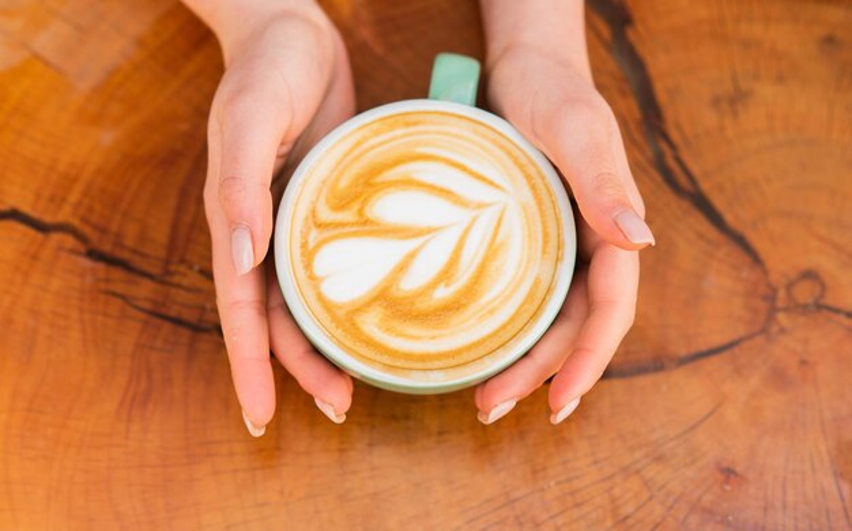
Give me the range from the camera to the ceramic mug located at (x=440, y=100). (Unit: mm) Answer: 495 millimeters
To grasp the cappuccino cup, what opening width is needed, in mm? Answer: 102 millimeters
How much is the distance from the ceramic mug located at (x=440, y=100) to the cappuccino cup located at (x=426, y=241), in mm? Answer: 58 millimeters
In the real world, how wide is the ceramic mug located at (x=440, y=100), in mm? Answer: 103 millimeters
